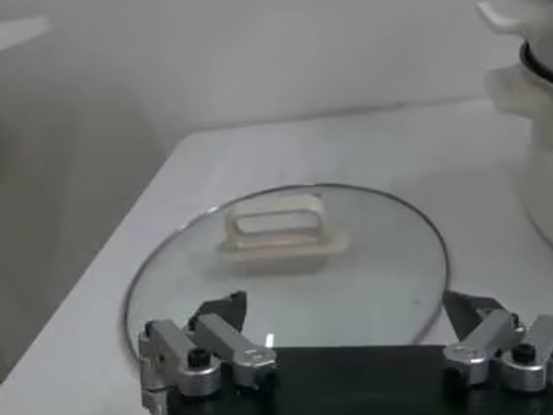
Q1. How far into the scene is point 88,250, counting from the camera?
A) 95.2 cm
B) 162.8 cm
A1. A)

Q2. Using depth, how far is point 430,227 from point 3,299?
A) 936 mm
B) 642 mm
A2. A)

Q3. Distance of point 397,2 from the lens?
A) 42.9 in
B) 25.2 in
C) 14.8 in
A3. B)

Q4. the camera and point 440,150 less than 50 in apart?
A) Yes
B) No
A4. A)

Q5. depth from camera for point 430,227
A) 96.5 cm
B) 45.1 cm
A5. B)

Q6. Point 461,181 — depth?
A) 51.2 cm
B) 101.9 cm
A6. A)

